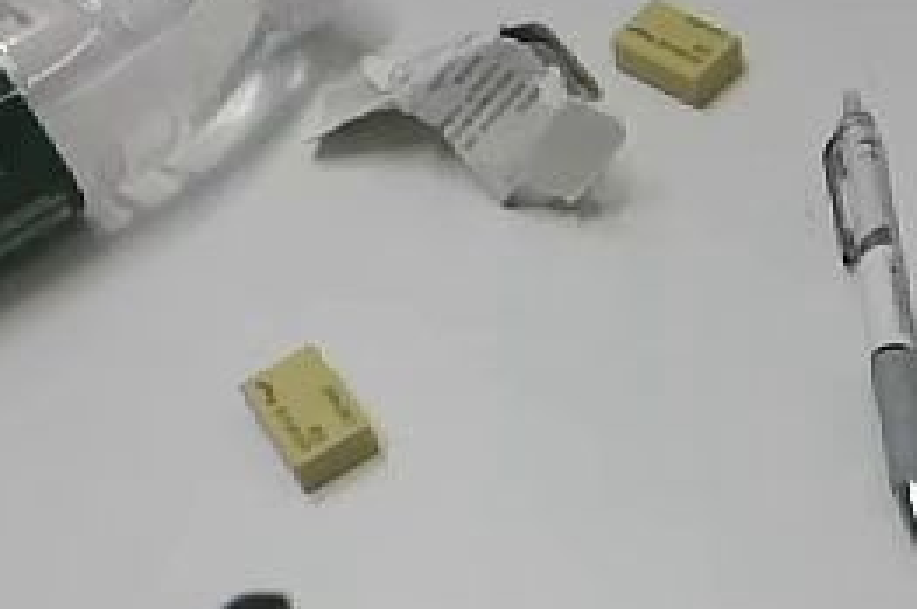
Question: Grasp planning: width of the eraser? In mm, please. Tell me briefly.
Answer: I'd say 22 mm.

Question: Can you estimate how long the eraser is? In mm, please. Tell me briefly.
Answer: Approximately 34 mm.

